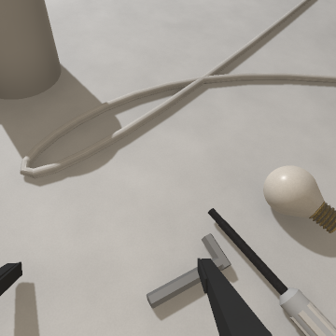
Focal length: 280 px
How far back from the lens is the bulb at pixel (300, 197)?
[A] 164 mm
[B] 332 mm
[A]
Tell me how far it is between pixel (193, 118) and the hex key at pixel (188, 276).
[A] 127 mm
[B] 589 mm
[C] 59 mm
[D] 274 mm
[A]
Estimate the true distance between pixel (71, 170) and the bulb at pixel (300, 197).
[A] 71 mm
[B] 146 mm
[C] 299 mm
[B]
